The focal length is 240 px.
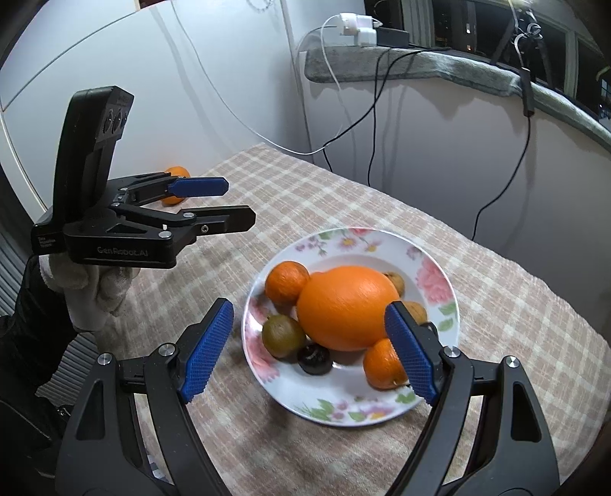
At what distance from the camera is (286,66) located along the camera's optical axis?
0.439 m

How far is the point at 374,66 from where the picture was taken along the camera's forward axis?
1.053 ft

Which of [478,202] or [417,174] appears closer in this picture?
[478,202]

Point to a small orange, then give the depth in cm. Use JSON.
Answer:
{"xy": [286, 282], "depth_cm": 17.9}

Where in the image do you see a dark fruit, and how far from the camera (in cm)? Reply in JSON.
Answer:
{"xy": [313, 359], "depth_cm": 16.0}

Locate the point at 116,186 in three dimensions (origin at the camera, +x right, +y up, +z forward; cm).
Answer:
(-16.2, 4.7, 14.7)

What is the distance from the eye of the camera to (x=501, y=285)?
0.188 m

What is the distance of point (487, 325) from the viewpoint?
0.545 feet

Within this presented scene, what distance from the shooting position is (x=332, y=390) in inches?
5.83

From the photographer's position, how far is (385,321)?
11.2 cm

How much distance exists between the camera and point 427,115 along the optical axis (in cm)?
32.1

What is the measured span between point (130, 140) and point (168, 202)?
14.7cm

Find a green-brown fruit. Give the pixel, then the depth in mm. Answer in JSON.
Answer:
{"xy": [283, 336], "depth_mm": 158}

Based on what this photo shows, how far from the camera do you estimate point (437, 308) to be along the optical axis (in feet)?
0.554

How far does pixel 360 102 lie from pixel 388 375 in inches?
18.28

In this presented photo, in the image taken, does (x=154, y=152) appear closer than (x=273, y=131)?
Yes

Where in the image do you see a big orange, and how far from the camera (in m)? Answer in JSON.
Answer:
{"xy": [345, 307], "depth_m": 0.145}

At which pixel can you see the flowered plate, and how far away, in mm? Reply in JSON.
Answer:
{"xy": [431, 282], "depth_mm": 183}

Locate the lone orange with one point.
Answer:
(177, 171)

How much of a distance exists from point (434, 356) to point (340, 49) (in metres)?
0.493

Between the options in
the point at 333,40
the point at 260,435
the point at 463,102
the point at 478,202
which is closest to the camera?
the point at 260,435

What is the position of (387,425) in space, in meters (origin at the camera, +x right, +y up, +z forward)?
(0.062, -0.142, 0.132)

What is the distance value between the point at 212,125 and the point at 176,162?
0.106 metres
